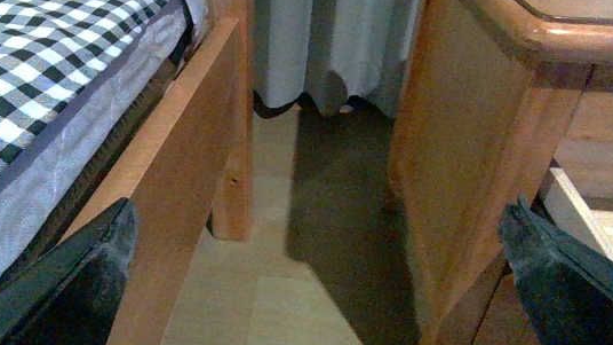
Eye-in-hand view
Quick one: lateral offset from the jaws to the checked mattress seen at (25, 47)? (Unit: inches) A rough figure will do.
6 inches left
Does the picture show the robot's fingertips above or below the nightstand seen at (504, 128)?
Below
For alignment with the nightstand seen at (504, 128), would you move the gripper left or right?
Right
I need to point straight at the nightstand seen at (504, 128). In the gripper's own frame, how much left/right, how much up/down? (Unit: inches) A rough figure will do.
7 inches right and 4 inches down
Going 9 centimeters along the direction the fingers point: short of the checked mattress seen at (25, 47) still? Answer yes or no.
Yes
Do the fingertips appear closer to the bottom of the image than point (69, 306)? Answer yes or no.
No
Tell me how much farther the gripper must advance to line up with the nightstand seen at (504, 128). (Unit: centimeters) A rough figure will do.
About 23 centimeters
